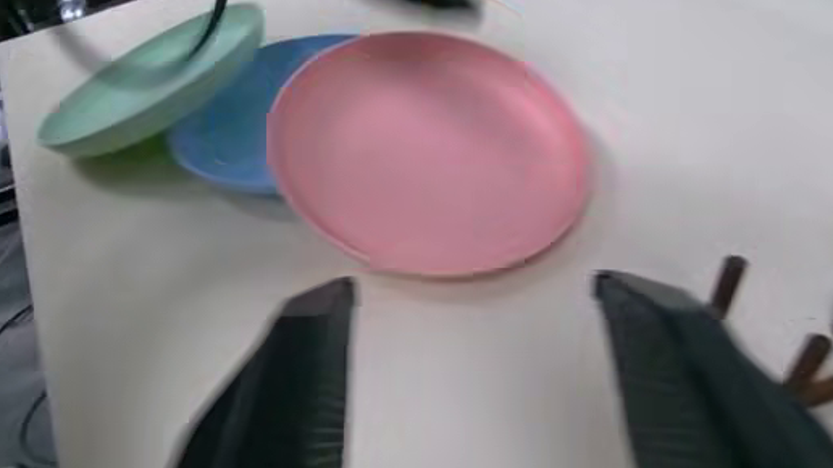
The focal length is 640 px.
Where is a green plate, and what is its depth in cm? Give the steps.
Location: (75, 129)
Edge pixels: (52, 149), (262, 20)
Size in the image = sqrt((262 - 52)^2 + (149 - 20)^2) = 246 px
Physical size: about 15.9 cm
Distance = focal length * physical size / size in the image = 640 * 15.9 / 246 = 41.4 cm
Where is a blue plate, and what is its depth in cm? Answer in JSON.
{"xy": [218, 144], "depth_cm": 40.8}
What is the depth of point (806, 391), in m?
0.267
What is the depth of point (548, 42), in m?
0.478
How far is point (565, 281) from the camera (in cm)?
32.1
